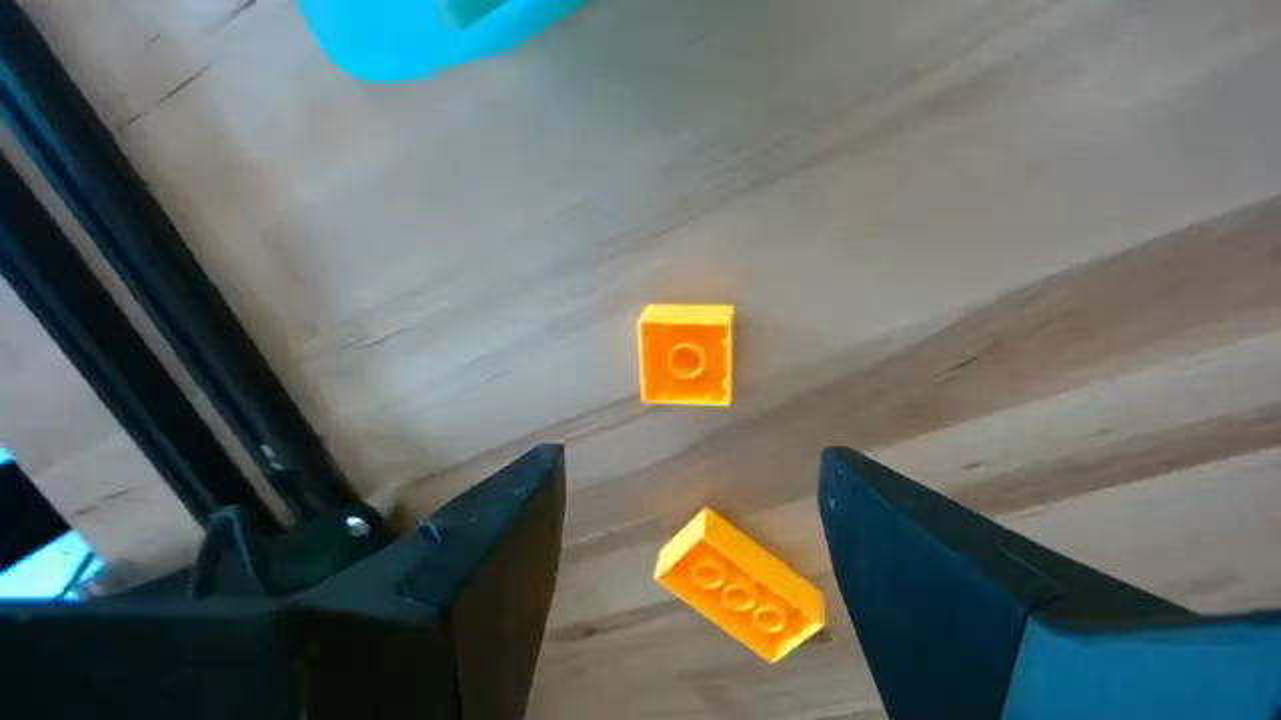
1. To push the teal bin seen at (x=393, y=41) out of the shot without it ever being centred, should the camera turn right or left?
right
2. With x increasing rightward, is the step dx from the image centre to the teal bin seen at (x=393, y=41) positive?
no
